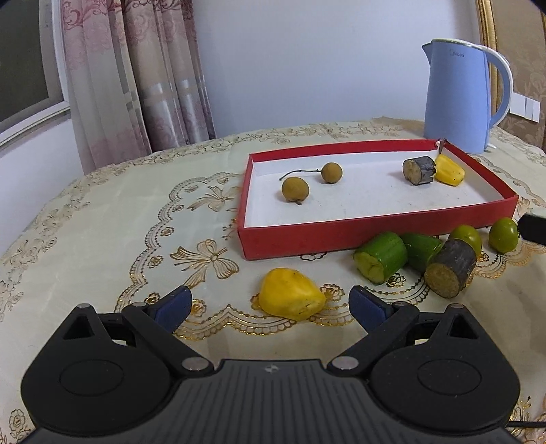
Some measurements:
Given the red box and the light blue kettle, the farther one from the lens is the light blue kettle.
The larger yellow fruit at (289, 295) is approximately 4.5 centimetres in width.
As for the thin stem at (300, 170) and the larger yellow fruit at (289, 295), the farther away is the thin stem.
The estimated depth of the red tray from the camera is 34.9 centimetres.
